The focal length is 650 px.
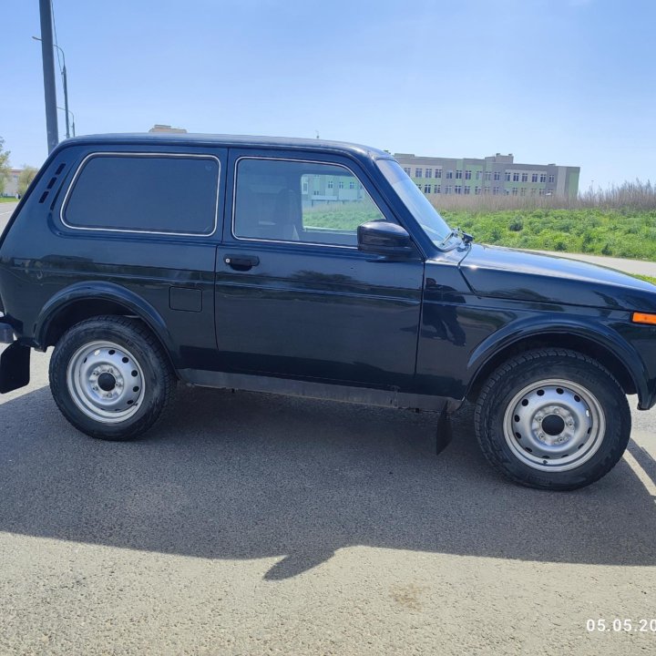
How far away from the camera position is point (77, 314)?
4.50m

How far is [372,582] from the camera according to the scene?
2910mm

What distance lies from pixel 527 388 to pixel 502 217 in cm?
2751

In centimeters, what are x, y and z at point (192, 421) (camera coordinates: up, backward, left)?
(-70, -485, 102)

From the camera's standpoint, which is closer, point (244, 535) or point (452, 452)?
point (244, 535)

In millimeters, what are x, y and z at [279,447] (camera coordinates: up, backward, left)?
(-821, -4430, 334)

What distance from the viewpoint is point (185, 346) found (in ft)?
13.9

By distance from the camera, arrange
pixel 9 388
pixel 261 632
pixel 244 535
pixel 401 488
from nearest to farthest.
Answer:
pixel 261 632, pixel 244 535, pixel 401 488, pixel 9 388

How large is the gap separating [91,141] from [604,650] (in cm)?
411

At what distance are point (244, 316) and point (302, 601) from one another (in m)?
1.87

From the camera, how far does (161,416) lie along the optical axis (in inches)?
175

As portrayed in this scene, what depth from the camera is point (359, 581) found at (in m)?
2.91

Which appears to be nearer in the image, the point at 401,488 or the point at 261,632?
the point at 261,632

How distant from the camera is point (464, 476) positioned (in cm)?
407

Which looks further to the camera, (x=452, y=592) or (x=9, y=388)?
(x=9, y=388)

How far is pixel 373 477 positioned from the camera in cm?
401

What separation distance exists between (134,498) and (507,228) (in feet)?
82.4

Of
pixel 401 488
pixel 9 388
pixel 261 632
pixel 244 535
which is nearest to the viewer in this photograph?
pixel 261 632

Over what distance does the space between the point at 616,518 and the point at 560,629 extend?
116 centimetres

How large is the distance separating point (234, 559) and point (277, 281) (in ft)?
5.51

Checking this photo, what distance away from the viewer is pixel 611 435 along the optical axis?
3803 mm

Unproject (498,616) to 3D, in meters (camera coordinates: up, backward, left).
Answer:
(-1.21, -2.71, -0.72)

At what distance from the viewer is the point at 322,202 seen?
428 cm
